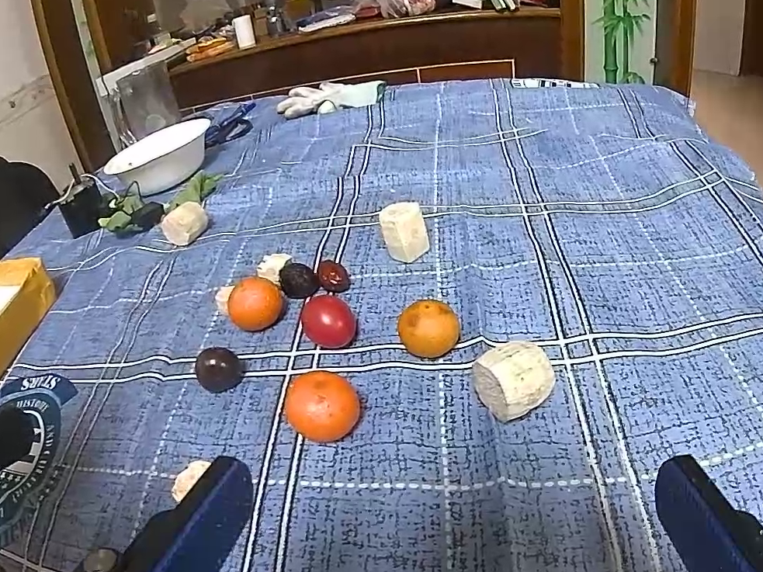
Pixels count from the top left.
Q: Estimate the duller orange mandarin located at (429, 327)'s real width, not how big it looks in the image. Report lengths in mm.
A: Approximately 29 millimeters.
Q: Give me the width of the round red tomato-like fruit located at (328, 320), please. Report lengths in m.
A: The round red tomato-like fruit located at (328, 320): about 0.030 meters.
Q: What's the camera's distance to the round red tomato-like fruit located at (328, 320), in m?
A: 0.236 meters from the camera.
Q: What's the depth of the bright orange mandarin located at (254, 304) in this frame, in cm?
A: Somewhere near 25.2 centimeters.
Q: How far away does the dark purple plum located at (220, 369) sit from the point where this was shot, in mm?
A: Approximately 224 millimeters.
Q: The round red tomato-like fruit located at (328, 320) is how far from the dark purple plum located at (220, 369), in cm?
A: Roughly 6.3 centimeters in a straight line.
